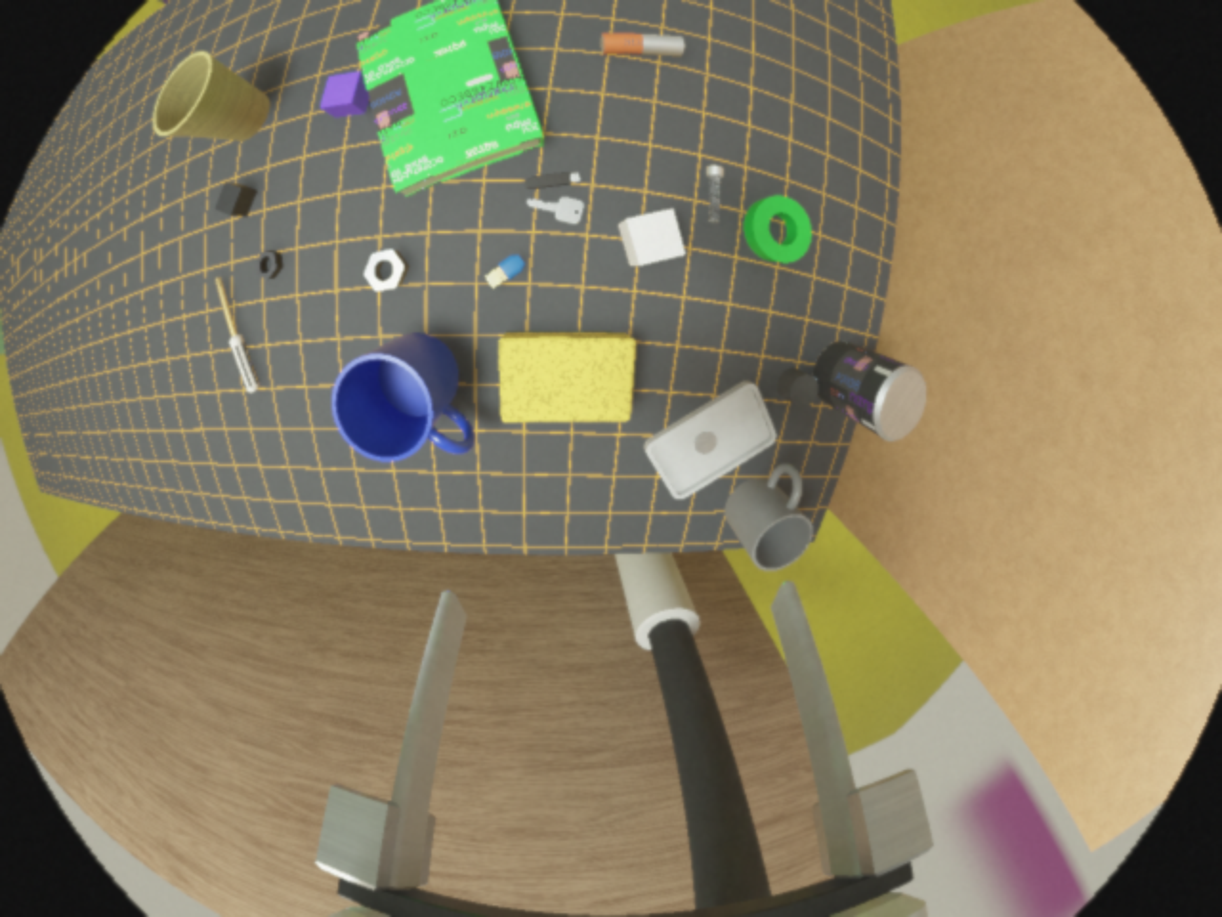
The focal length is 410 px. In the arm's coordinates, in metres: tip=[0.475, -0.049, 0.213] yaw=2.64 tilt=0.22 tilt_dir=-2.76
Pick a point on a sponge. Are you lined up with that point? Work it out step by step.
Sponge: pixel (566, 375)
Going straight down, the gripper lands at: (569, 372)
Error right in the picture ≈ -0.003 m
Error up in the picture ≈ -0.001 m
Picture right, in the arm's axes = (cos(yaw), sin(yaw)) = (cos(2.64), sin(2.64)) = (-0.877, 0.481)
Picture up, in the arm's axes = (-sin(yaw), cos(yaw)) = (-0.481, -0.877)
Move = error right × picture right + error up × picture up = -0.003 × (-0.877, 0.481) + (-0.001) × (-0.481, -0.877) = (0.003, -0.001) m
Goal = tip + move = (0.475, -0.049) + (0.003, -0.001) = (0.478, -0.050) m
Length of the move = √(0.003² + (-0.001)²) = 0.003 m
Lined up (within 0.02 m)? 0.003 < 0.02, so yes
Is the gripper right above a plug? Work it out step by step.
Plug: pixel (506, 270)
Going straight down, the gripper lands at: (569, 372)
Error right in the picture ≈ -0.046 m
Error up in the picture ≈ 0.086 m
Picture right, in the arm's axes = (cos(yaw), sin(yaw)) = (cos(2.64), sin(2.64)) = (-0.877, 0.481)
Picture up, in the arm's axes = (-sin(yaw), cos(yaw)) = (-0.481, -0.877)
Move = error right × picture right + error up × picture up = -0.046 × (-0.877, 0.481) + 0.086 × (-0.481, -0.877) = (-0.001, -0.098) m
Goal = tip + move = (0.475, -0.049) + (-0.001, -0.098) = (0.474, -0.147) m
Length of the move = √((-0.001)² + (-0.098)²) = 0.098 m
Lined up (within 0.02 m)? 0.098 ≥ 0.02, so no
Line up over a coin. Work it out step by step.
Coin: pixel (705, 442)
Going straight down, the gripper lands at: (569, 372)
Error right in the picture ≈ 0.134 m
Error up in the picture ≈ -0.088 m
Picture right, in the arm's axes = (cos(yaw), sin(yaw)) = (cos(2.64), sin(2.64)) = (-0.877, 0.481)
Picture up, in the arm's axes = (-sin(yaw), cos(yaw)) = (-0.481, -0.877)
Move = error right × picture right + error up × picture up = 0.134 × (-0.877, 0.481) + (-0.088) × (-0.481, -0.877) = (-0.075, 0.142) m
Goal = tip + move = (0.475, -0.049) + (-0.075, 0.142) = (0.400, 0.093) m
Length of the move = √((-0.075)² + 0.142²) = 0.161 m
Lined up before the move (within 0.02 m)? 0.161 ≥ 0.02, so no
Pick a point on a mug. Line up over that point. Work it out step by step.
Mug: pixel (396, 400)
Going straight down, the gripper lands at: (569, 372)
Error right in the picture ≈ -0.165 m
Error up in the picture ≈ -0.017 m
Picture right, in the arm's axes = (cos(yaw), sin(yaw)) = (cos(2.64), sin(2.64)) = (-0.877, 0.481)
Picture up, in the arm's axes = (-sin(yaw), cos(yaw)) = (-0.481, -0.877)
Move = error right × picture right + error up × picture up = -0.165 × (-0.877, 0.481) + (-0.017) × (-0.481, -0.877) = (0.153, -0.064) m
Goal = tip + move = (0.475, -0.049) + (0.153, -0.064) = (0.628, -0.113) m
Length of the move = √(0.153² + (-0.064)²) = 0.166 m
Lined up before the move (within 0.02 m)? 0.166 ≥ 0.02, so no
